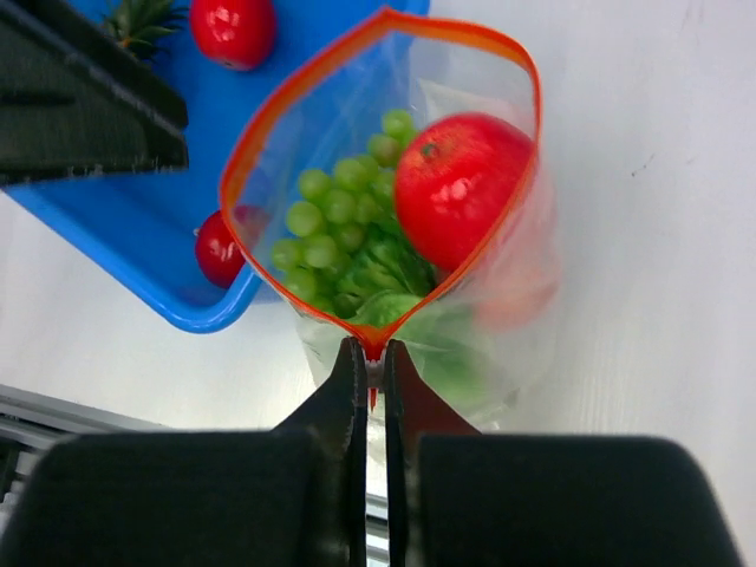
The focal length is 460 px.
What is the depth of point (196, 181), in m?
0.481
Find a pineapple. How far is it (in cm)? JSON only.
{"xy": [137, 23], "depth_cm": 45.2}
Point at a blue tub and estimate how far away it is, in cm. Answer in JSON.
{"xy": [132, 223], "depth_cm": 43.5}
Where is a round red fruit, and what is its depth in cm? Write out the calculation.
Pixel: (232, 30)
Opposite edges: (194, 35), (274, 35)
Size in pixels = 274 - 194 = 80 px
Real size: about 7.4 cm
Depth = focal length * real size / size in pixels = 460 * 7.4 / 80 = 42.5 cm
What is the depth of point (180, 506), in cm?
3.1
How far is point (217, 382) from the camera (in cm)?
44.6
